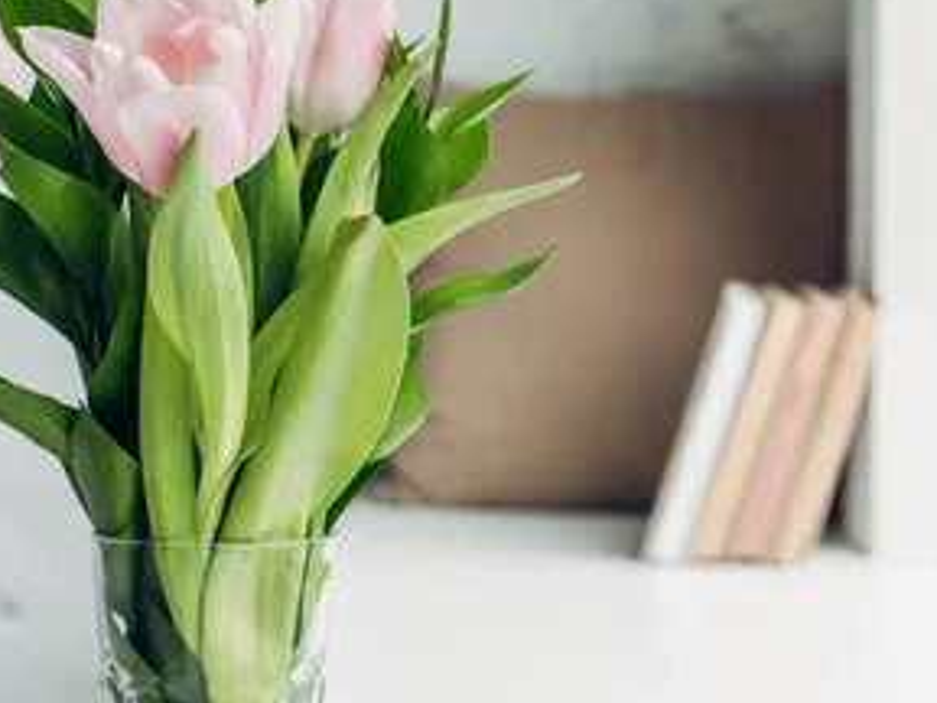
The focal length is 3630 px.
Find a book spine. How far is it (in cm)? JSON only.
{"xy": [704, 424], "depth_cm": 224.2}
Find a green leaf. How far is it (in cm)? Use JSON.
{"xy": [203, 320], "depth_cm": 122.4}
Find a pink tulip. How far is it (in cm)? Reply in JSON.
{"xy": [177, 69], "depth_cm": 118.9}
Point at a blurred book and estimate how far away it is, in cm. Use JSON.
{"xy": [766, 427], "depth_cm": 226.2}
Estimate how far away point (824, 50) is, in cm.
255.6
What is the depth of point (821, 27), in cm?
255.6
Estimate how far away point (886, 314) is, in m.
2.279
